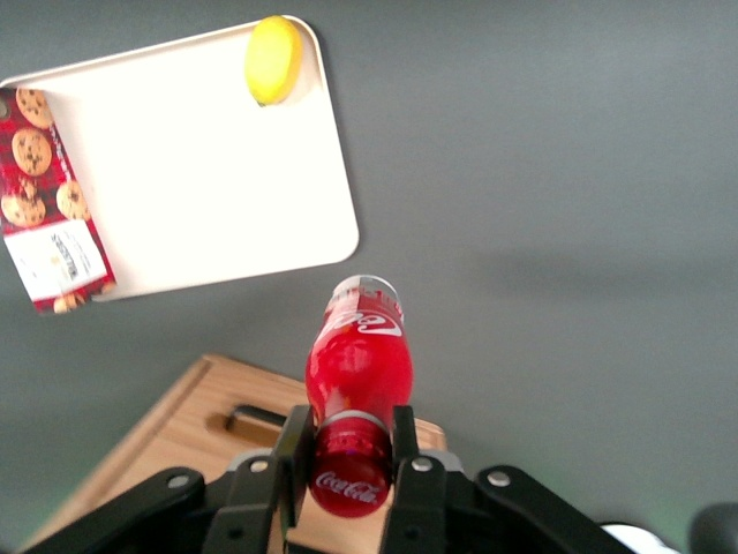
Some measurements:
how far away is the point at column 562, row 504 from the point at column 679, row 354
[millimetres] approx. 582 millimeters
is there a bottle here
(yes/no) yes
